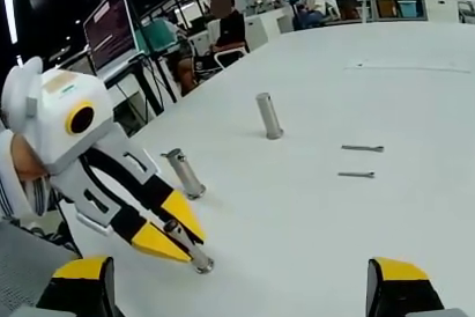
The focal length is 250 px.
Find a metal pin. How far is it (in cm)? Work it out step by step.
Location: (273, 127)
Opposite edges: (260, 94), (276, 138)
Size in the image = sqrt((276 - 260)^2 + (138 - 94)^2) = 47 px
Physical size ≈ 6.6 cm
Depth = focal length * physical size / size in the image = 250 * 6.6 / 47 = 35.1 cm
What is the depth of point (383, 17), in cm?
374.4
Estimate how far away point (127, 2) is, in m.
0.579
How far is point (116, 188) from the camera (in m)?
0.405
